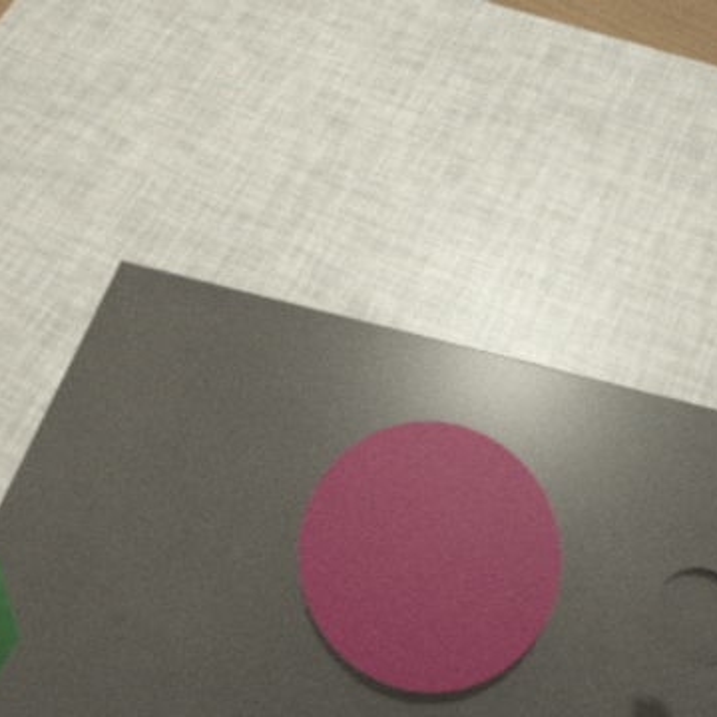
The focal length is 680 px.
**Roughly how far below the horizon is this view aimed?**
67°

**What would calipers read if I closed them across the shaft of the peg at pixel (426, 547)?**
5.2cm

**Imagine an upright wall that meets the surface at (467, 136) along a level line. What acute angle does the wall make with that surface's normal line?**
0°

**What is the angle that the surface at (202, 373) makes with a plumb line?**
90°

